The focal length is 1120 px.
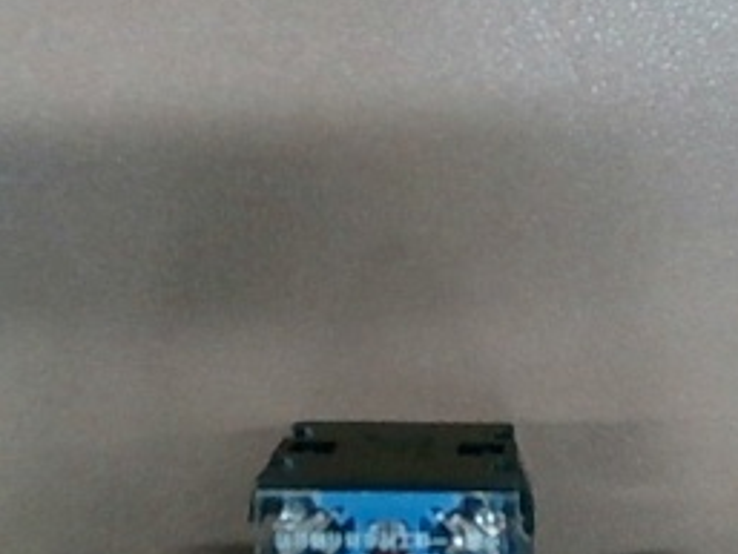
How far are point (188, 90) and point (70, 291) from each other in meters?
0.033

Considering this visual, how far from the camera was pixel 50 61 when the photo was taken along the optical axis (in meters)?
0.155

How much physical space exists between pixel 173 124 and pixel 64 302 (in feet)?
0.098

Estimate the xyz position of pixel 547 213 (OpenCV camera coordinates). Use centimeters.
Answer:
(2.5, -0.9, 15.1)

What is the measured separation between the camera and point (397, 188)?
153 mm

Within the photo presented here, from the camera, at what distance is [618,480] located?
157 mm

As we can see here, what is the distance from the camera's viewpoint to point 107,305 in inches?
6.29

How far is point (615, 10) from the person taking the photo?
14.6 cm

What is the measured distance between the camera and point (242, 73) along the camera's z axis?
0.500ft

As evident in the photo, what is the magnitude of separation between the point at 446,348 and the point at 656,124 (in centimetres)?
4.2

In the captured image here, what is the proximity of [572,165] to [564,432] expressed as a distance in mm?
38

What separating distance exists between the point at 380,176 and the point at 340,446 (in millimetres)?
37

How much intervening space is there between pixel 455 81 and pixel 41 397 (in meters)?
0.074

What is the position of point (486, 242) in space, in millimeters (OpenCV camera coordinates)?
(16, -5, 153)

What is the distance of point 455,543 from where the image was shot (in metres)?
0.127

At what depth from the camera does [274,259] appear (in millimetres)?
156

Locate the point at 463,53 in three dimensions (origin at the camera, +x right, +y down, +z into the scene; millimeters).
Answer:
(13, -30, 149)

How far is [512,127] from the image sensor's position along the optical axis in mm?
150
